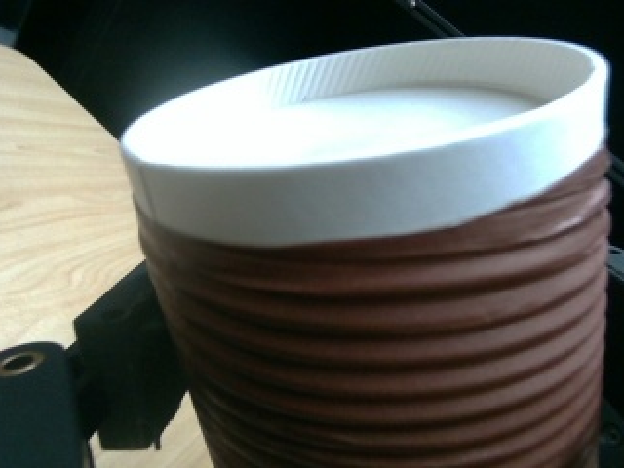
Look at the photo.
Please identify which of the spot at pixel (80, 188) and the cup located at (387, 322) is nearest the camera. cup located at (387, 322)
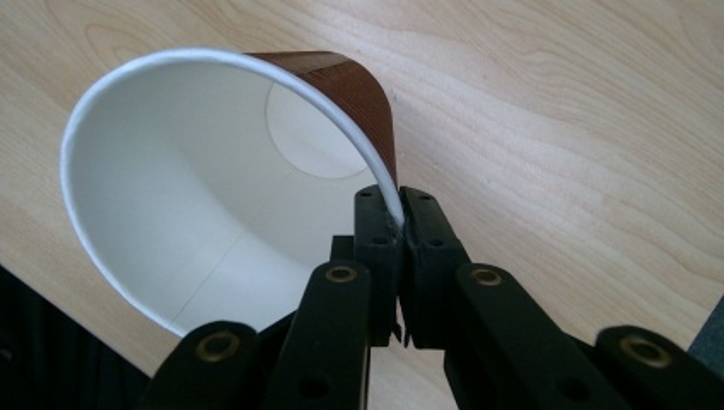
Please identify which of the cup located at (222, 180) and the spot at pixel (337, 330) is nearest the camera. spot at pixel (337, 330)
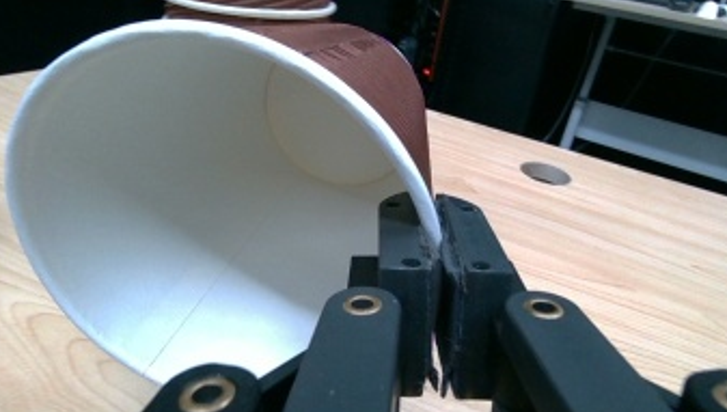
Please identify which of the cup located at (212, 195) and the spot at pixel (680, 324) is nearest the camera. cup located at (212, 195)
